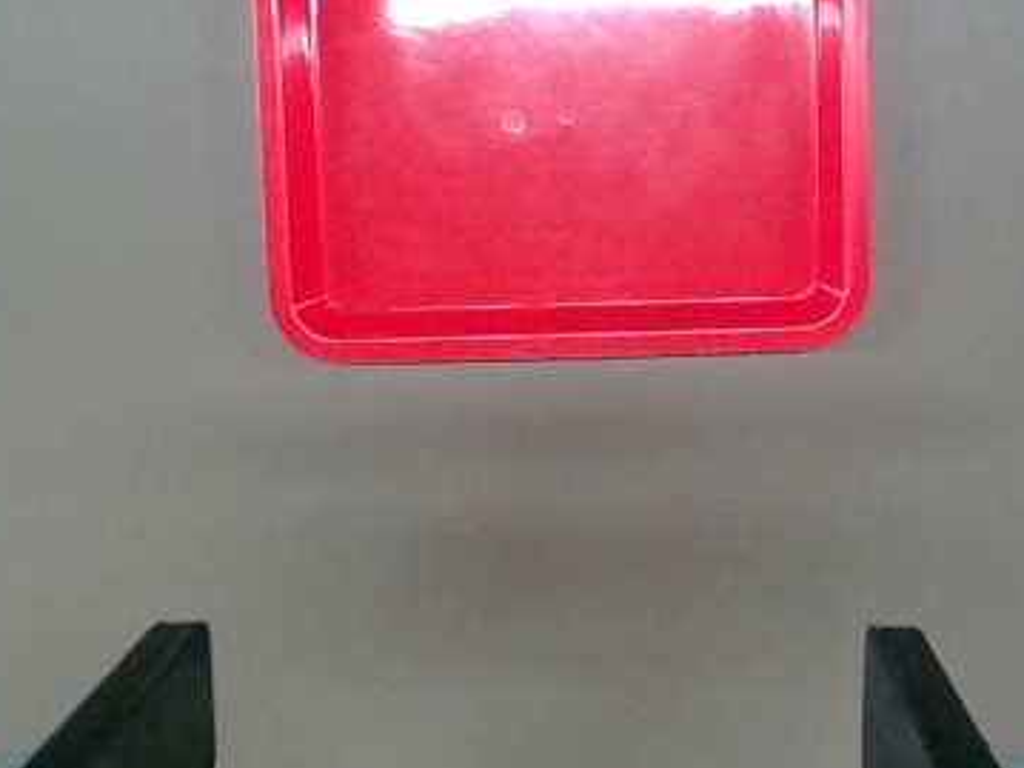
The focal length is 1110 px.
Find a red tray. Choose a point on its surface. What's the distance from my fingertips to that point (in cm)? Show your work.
Where the fingertips would meet: pixel (541, 650), depth ≈ 16.4 cm
Red tray: pixel (557, 115), depth ≈ 62.8 cm
Forward = object depth − fingertip depth = 62.8 − 16.4 = 46.4 cm
Right of the fingertips ≈ -2.0 cm
Down from the fingertips ≈ -12.8 cm
Straight-line distance = √(forward² + right² + down²) = √(46.4² + (-2.0)² + (-12.8)²) = 48.2 cm
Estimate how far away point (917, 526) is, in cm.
65.0
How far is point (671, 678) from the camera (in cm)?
65.7
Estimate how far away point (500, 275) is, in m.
0.634
